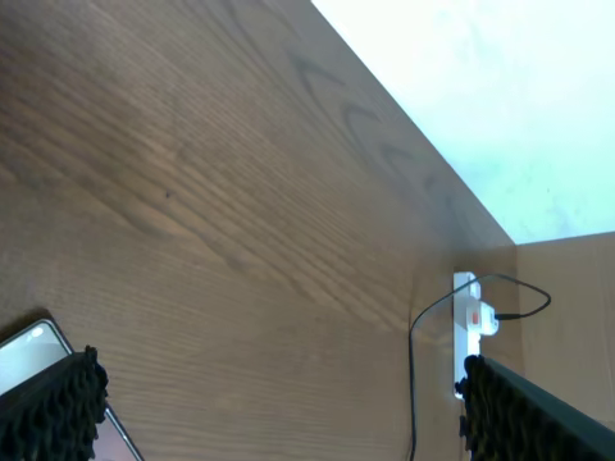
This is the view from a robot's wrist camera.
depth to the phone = 9.0 inches
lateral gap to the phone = Left by 5.5 inches
